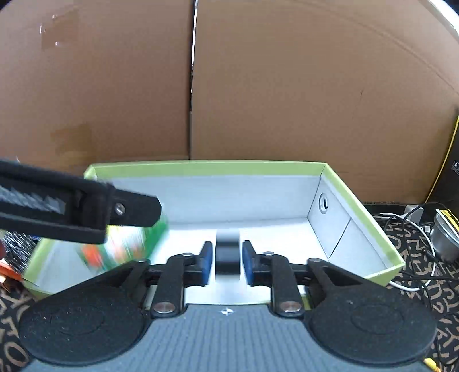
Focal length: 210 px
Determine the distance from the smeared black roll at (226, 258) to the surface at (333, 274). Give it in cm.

7 centimetres.

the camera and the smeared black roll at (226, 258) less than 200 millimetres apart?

Yep.

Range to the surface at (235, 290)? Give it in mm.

194 millimetres.

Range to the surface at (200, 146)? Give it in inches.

10 inches.

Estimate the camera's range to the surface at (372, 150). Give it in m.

0.27 metres.

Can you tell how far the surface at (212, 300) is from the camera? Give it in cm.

18 centimetres.

